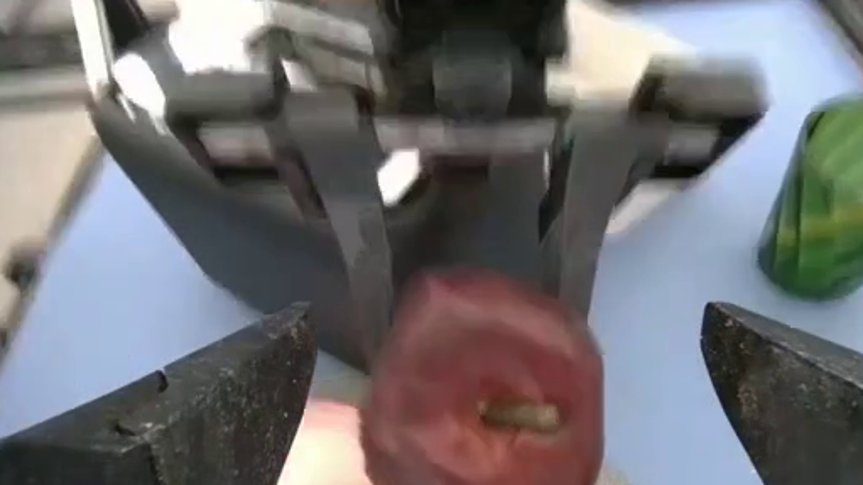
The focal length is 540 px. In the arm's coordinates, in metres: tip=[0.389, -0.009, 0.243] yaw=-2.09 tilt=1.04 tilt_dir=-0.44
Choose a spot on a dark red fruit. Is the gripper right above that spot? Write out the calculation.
Dark red fruit: at (483, 406)
Going straight down, the gripper lands at: (510, 346)
Offset right in the image ≈ -0.007 m
Offset up in the image ≈ -0.010 m
Image right, in the arm's axes = (cos(yaw), sin(yaw)) = (cos(-2.09), sin(-2.09)) = (-0.496, -0.868)
Image up, in the arm's axes = (-sin(yaw), cos(yaw)) = (0.868, -0.496)
Move = offset right * image right + offset up * image up = -0.007 * (-0.496, -0.868) + (-0.010) * (0.868, -0.496) = (-0.005, 0.011) m
Target = tip + move = (0.389, -0.009) + (-0.005, 0.011) = (0.384, 0.002) m
Distance to move = sqrt((-0.005)^2 + 0.011^2) = 0.012 m
Lined up (within 0.02 m)? 0.012 < 0.02, so yes
